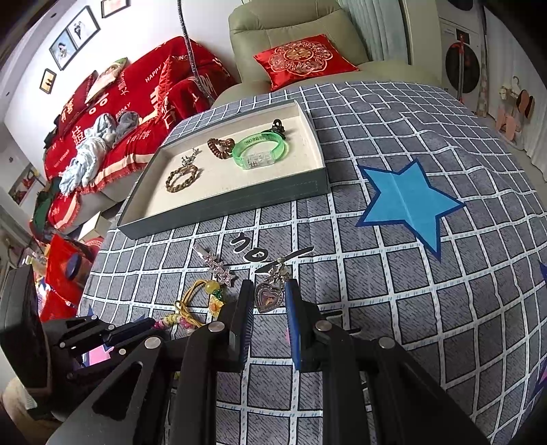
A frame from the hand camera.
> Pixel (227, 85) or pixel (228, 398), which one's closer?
pixel (228, 398)
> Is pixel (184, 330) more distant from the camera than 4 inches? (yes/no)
Yes
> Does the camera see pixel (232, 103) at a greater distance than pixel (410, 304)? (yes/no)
Yes
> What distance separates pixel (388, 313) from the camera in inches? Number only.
5.3
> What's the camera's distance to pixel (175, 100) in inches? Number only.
30.0
